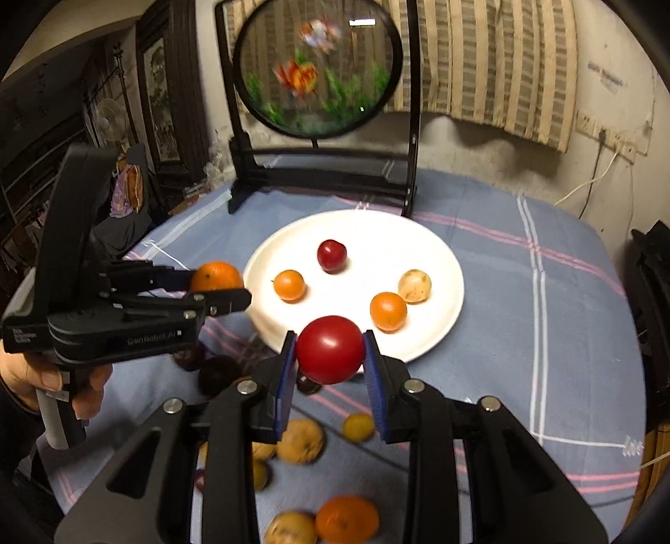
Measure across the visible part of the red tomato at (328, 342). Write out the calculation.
True size ≈ 3.0 cm
Edge pixels: (322, 316), (338, 382)
Apparent size = √((338 - 322)² + (382 - 316)²) = 68 px
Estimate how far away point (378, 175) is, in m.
0.412
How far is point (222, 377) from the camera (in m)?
0.220
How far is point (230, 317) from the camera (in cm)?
29.4
